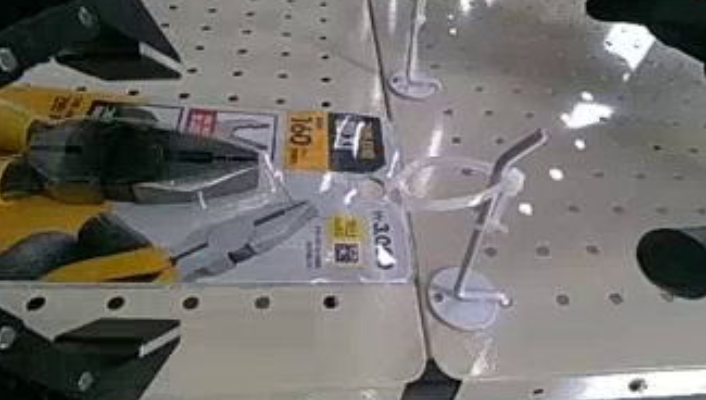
Prompt: I want the one farther from the camera, the spot at pixel (200, 344) or the spot at pixel (624, 177). Reply in plain English.
Response: Between the spot at pixel (200, 344) and the spot at pixel (624, 177), the object deeper in the scene is the spot at pixel (624, 177).

Prompt: I want the one farther from the camera, the spot at pixel (387, 185) or the spot at pixel (422, 98). Reply in plain English.
Response: Between the spot at pixel (387, 185) and the spot at pixel (422, 98), the object deeper in the scene is the spot at pixel (422, 98).

Prompt: I want the one farther from the camera, the spot at pixel (704, 301) or the spot at pixel (274, 159). Reply in plain English.
Response: Between the spot at pixel (704, 301) and the spot at pixel (274, 159), the object deeper in the scene is the spot at pixel (704, 301).

Prompt: What is the depth value of the spot at pixel (591, 148)? Reply in plain English.
Response: Seen from the camera, the spot at pixel (591, 148) lies at a depth of 30 centimeters.

